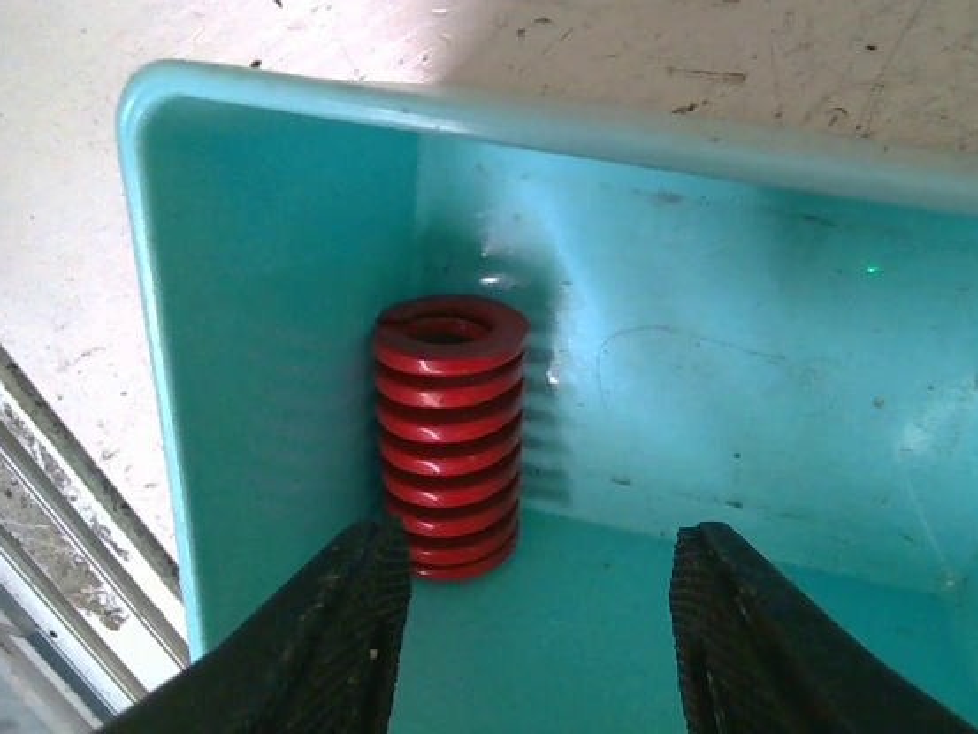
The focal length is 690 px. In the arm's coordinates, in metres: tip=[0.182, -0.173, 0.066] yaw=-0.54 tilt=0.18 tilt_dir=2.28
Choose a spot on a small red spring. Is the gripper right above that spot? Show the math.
Small red spring: pixel (450, 352)
Going straight down, the gripper lands at: (593, 377)
Offset right in the picture ≈ -0.024 m
Offset up in the picture ≈ 0.016 m
Picture right, in the arm's axes = (cos(yaw), sin(yaw)) = (cos(-0.54), sin(-0.54)) = (0.858, -0.514)
Picture up, in the arm's axes = (-sin(yaw), cos(yaw)) = (0.514, 0.858)
Move = offset right × picture right + offset up × picture up = -0.024 × (0.858, -0.514) + 0.016 × (0.514, 0.858) = (-0.012, 0.026) m
Target = tip + move = (0.182, -0.173) + (-0.012, 0.026) = (0.170, -0.147) m
Length of the move = √((-0.012)² + 0.026²) = 0.029 m
Lined up (within 0.02 m)? 0.029 ≥ 0.02, so no
